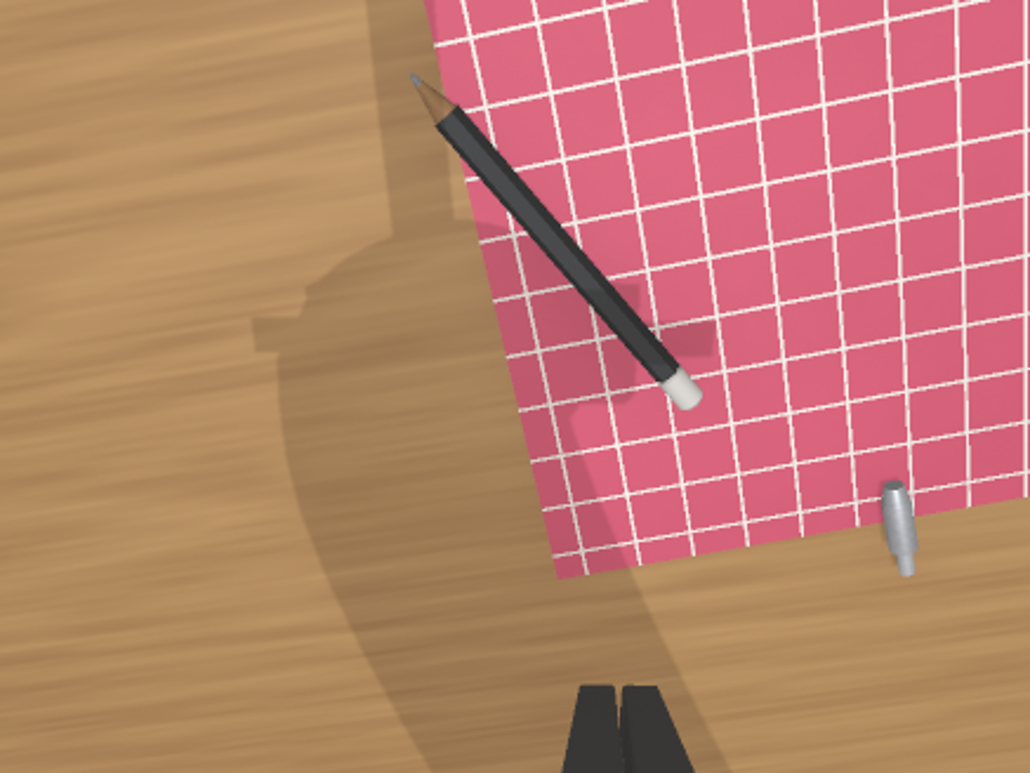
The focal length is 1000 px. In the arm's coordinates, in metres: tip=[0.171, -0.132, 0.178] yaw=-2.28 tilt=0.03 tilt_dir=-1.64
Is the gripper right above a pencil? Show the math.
Pencil: pixel (559, 246)
Going straight down, the gripper lands at: (563, 285)
Gap right in the picture ≈ -0.002 m
Gap up in the picture ≈ 0.014 m
Picture right, in the arm's axes = (cos(yaw), sin(yaw)) = (cos(-2.28), sin(-2.28)) = (-0.651, -0.759)
Picture up, in the arm's axes = (-sin(yaw), cos(yaw)) = (0.759, -0.651)
Move = gap right × picture right + gap up × picture up = -0.002 × (-0.651, -0.759) + 0.014 × (0.759, -0.651) = (0.012, -0.008) m
Goal = tip + move = (0.171, -0.132) + (0.012, -0.008) = (0.183, -0.140) m
Length of the move = √(0.012² + (-0.008)²) = 0.014 m
Lined up (within 0.02 m)? 0.014 < 0.02, so yes
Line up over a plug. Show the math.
Plug: pixel (899, 526)
Going straight down, the gripper lands at: (563, 285)
Gap right in the picture ≈ 0.115 m
Gap up in the picture ≈ -0.080 m
Picture right, in the arm's axes = (cos(yaw), sin(yaw)) = (cos(-2.28), sin(-2.28)) = (-0.651, -0.759)
Picture up, in the arm's axes = (-sin(yaw), cos(yaw)) = (0.759, -0.651)
Move = gap right × picture right + gap up × picture up = 0.115 × (-0.651, -0.759) + (-0.080) × (0.759, -0.651) = (-0.136, -0.035) m
Goal = tip + move = (0.171, -0.132) + (-0.136, -0.035) = (0.035, -0.167) m
Length of the move = √((-0.136)² + (-0.035)²) = 0.140 m
Lined up to begin with (within 0.02 m)? 0.140 ≥ 0.02, so no
